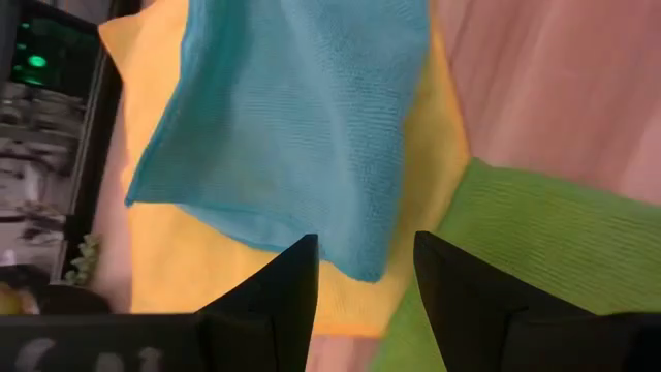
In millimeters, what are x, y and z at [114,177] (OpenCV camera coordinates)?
(-223, -13, 337)

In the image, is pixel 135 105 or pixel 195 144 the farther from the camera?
pixel 135 105

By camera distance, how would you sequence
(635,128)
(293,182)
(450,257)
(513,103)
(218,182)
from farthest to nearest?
(218,182) → (293,182) → (513,103) → (635,128) → (450,257)

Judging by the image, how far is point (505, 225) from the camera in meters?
0.14

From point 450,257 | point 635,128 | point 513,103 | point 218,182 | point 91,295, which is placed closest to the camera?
point 450,257

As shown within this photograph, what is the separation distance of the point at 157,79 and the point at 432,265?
0.30 m

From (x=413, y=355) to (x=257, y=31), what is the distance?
0.661 feet

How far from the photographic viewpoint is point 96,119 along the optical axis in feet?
1.11

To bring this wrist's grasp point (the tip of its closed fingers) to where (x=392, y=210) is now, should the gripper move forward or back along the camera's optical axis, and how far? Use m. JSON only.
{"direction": "forward", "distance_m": 0.037}

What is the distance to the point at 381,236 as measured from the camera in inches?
5.73

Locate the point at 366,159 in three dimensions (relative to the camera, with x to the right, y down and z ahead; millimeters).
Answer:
(14, -13, 146)

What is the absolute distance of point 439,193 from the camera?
0.15 meters

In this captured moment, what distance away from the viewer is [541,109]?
0.438ft

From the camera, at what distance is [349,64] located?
0.15m

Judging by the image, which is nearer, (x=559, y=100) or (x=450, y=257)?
(x=450, y=257)

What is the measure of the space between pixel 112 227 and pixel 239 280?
0.19m

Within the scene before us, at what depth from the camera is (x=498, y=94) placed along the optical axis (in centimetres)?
14.3

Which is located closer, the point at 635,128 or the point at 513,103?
the point at 635,128

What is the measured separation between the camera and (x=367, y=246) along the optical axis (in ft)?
0.48

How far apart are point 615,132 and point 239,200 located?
0.19 m

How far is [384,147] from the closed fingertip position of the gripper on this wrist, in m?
0.05

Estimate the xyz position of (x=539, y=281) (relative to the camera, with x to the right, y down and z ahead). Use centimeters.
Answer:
(7.9, 3.5, 12.7)

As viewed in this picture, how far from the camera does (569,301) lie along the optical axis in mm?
122

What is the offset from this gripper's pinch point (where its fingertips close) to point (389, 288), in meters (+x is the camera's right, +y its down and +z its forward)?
(0.018, 0.030, 0.055)

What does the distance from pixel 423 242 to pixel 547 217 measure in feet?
0.21

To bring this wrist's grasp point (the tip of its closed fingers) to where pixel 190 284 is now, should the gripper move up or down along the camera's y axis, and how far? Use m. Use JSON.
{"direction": "down", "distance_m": 0.053}

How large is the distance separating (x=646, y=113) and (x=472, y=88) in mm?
60
